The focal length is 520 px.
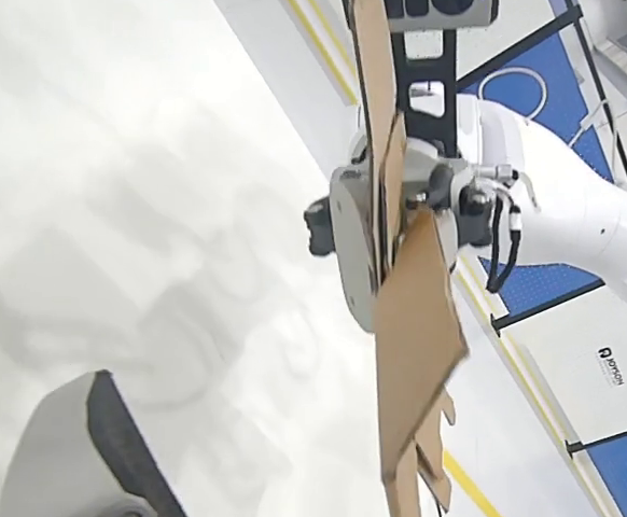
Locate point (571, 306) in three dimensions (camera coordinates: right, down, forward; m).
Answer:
(1.690, 0.272, 3.221)

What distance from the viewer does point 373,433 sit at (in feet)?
1.61

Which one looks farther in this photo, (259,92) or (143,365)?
(259,92)

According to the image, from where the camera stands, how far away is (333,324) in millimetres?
525

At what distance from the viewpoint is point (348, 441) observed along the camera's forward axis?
0.45 metres

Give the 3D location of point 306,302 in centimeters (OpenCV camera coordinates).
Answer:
(-0.7, 4.1, 50.1)

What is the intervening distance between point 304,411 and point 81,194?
8.40 inches

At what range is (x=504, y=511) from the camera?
7.249 feet

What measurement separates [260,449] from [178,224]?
16.9 cm

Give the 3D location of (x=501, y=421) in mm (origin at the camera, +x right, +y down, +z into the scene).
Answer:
(1056, 902, 2733)

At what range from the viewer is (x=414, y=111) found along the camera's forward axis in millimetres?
311

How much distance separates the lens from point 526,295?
10.938ft

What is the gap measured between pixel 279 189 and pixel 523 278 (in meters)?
3.11

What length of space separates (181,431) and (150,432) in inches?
0.85

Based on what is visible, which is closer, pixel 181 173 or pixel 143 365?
pixel 143 365

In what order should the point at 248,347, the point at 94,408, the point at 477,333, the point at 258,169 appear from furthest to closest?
the point at 477,333 → the point at 258,169 → the point at 248,347 → the point at 94,408

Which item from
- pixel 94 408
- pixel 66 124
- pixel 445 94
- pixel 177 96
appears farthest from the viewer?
pixel 177 96

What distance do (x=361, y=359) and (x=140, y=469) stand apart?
1.526 feet

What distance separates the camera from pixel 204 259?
0.41 m

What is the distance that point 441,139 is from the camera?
0.31 m

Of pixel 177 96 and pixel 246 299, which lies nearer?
pixel 246 299

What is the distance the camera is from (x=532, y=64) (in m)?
2.75
